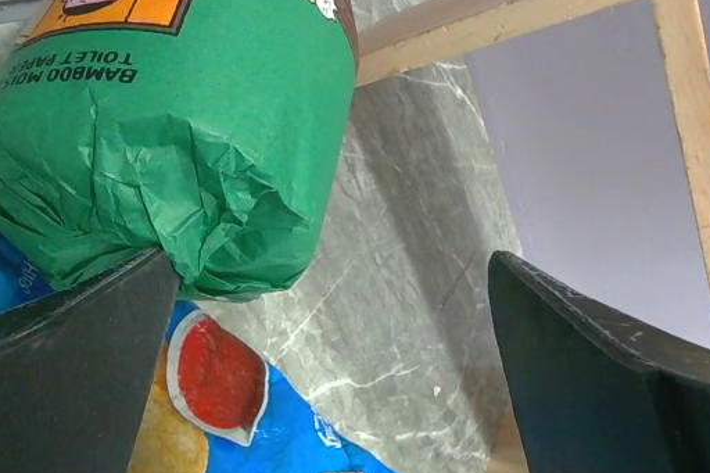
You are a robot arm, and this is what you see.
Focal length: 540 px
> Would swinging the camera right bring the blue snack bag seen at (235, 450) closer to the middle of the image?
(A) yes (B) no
B
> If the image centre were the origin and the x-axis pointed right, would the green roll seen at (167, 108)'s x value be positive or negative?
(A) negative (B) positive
A
